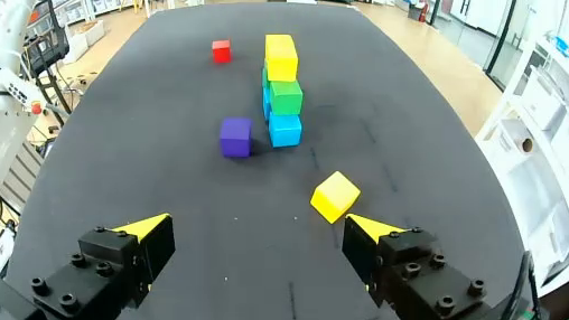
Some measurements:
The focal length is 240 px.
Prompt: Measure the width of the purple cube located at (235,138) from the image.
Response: That'd be about 1.2 in.

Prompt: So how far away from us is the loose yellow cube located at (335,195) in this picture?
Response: The camera is 7.6 in from the loose yellow cube located at (335,195).

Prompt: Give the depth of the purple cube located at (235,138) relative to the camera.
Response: 9.3 in from the camera.

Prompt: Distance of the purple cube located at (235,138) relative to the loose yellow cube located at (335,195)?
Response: They're about 4.4 in apart.

